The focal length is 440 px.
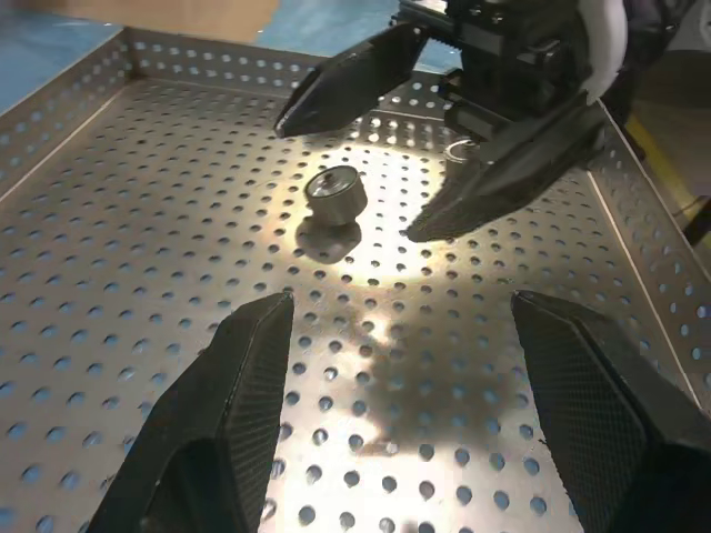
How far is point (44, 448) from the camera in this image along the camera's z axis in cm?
16.6

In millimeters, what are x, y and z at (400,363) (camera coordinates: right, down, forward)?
(21, 44, 206)

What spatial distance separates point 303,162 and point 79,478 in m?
0.227

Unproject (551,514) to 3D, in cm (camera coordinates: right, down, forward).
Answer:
(7.5, 9.4, 16.5)

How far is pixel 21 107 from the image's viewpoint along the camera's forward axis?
0.875ft

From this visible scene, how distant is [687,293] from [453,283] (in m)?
0.124

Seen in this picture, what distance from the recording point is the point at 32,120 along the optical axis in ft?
0.925

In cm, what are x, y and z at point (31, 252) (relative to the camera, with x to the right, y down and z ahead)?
(-17.6, -1.1, 23.2)

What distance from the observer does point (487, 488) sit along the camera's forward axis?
171mm

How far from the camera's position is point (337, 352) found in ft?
0.679

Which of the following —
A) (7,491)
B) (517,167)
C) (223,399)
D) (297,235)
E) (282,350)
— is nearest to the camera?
(223,399)

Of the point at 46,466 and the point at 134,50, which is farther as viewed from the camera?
the point at 134,50

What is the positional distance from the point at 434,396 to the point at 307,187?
0.463 feet

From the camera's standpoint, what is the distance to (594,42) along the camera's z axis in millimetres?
146

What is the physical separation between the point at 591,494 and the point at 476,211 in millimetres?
79

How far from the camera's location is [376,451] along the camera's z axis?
177 mm

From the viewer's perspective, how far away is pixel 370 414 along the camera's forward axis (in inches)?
7.37

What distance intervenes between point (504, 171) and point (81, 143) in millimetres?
302

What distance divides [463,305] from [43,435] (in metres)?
0.199

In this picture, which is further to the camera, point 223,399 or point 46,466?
point 46,466

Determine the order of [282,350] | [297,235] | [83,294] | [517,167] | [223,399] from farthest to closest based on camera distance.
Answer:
1. [297,235]
2. [83,294]
3. [517,167]
4. [282,350]
5. [223,399]

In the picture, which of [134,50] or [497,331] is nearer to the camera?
[497,331]

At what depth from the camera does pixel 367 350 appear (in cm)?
21.0
